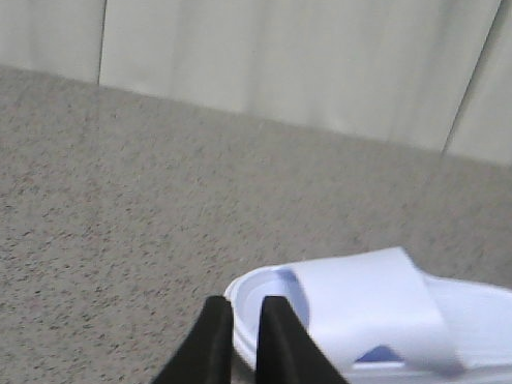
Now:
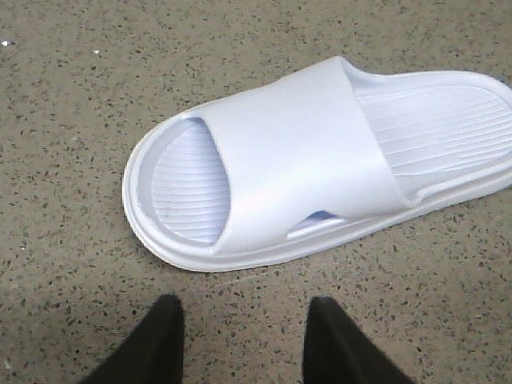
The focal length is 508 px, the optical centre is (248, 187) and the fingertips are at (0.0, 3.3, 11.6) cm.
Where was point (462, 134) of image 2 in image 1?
[506, 333]
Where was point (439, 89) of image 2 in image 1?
[483, 299]
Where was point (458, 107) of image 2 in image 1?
[501, 311]
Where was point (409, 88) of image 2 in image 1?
[456, 292]
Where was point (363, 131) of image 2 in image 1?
[421, 293]
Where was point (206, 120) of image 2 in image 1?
[293, 268]
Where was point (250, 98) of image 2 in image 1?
[329, 260]
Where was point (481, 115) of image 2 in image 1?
out of view
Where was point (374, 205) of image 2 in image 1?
[432, 355]
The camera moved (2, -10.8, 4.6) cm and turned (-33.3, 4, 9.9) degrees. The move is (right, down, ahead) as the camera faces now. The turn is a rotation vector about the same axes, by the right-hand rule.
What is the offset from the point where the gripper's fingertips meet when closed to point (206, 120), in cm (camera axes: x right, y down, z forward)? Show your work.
Match in image 1: (293, 268)
Lens distortion: small
Without the rotation = (293, 268) rotated by (33.3, -4, -9.9) degrees = (246, -47)
Shift in y = -47 - 120 = -167 px
Pixels from centre = -47 - 187 = -234 px
Depth = (focal length · move down - pixels from centre · move ahead) / shift = (508 · (-10.8) - (-234) · 4.6) / (-167) = (-5486.4 - (-1076.4)) / (-167) = -4410 / (-167) = 26.4 cm
Right of the camera = (x - centre x) · depth / focal length = (206 - 248) · 26.4 / 508 = -2.2 cm
Down from the camera = (y - centre y) · depth / focal length = (120 - 187) · 26.4 / 508 = -3.5 cm
From the fingertips = (right, down, depth) - fingertips = (-2.2, -3.5, 26.4) - (0.0, 3.3, 11.6) = (-2.2, -6.8, 14.8) cm
Between the fingers? no
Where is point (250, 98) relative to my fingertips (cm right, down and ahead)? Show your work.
Match in image 1: (329, 260)
Lens distortion: small
Without the rotation = (329, 260) rotated by (33.3, -4, -9.9) degrees = (283, -63)
Shift in y = -63 - 98 = -161 px
Pixels from centre = -63 - 187 = -250 px
Depth = (focal length · move down - pixels from centre · move ahead) / shift = (508 · (-10.8) - (-250) · 4.6) / (-161) = (-5486.4 - (-1150)) / (-161) = -4336.4 / (-161) = 26.9 cm
Right of the camera = (x - centre x) · depth / focal length = (250 - 248) · 26.9 / 508 = 0.1 cm
Down from the camera = (y - centre y) · depth / focal length = (98 - 187) · 26.9 / 508 = -4.7 cm
From the fingertips = (right, down, depth) - fingertips = (0.1, -4.7, 26.9) - (0.0, 3.3, 11.6) = (0.1, -8.0, 15.3) cm
Between the fingers? no
